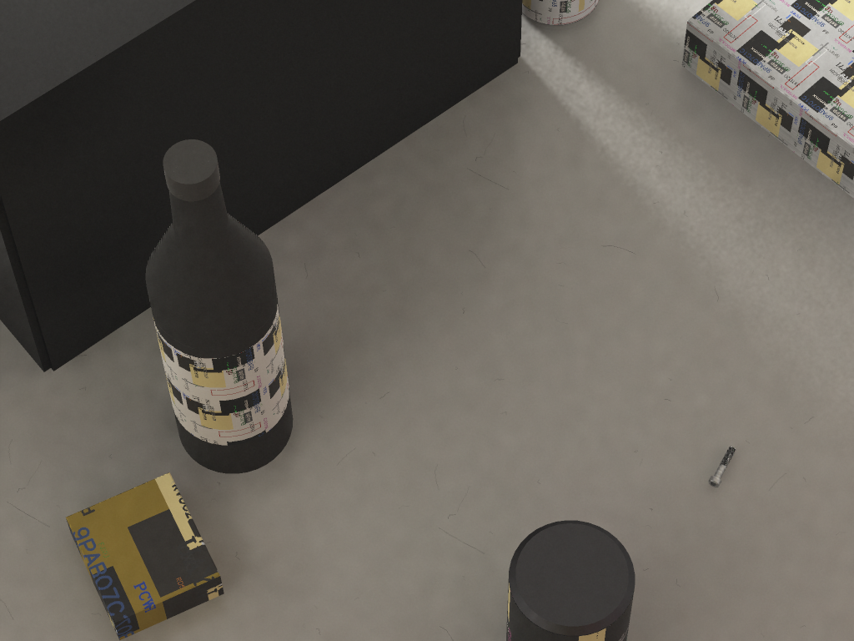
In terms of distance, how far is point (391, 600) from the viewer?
1488 mm

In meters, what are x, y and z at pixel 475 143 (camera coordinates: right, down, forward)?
(0.035, -0.125, 1.668)

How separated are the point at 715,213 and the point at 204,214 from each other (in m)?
0.455

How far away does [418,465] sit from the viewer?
153.7 cm

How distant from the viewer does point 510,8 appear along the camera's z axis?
64.65 inches

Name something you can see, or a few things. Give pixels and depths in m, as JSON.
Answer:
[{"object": "box", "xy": [145, 556], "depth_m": 1.474}, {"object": "bolt", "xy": [721, 467], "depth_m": 1.526}]

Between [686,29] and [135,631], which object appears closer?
[135,631]

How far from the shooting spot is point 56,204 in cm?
144.1

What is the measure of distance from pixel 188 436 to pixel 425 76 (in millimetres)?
310

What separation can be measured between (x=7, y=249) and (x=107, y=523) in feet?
0.605

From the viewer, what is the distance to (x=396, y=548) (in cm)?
150.6

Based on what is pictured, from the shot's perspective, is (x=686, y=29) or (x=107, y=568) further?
(x=686, y=29)

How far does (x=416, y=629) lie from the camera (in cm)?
147.7

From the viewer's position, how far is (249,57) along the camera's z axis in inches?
57.82

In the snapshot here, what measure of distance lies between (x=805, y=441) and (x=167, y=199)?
44.5 centimetres

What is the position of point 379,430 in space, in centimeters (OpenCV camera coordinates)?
(-3.1, 7.2, 155.0)

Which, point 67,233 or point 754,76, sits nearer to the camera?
point 67,233

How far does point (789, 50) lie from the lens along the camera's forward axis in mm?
1640
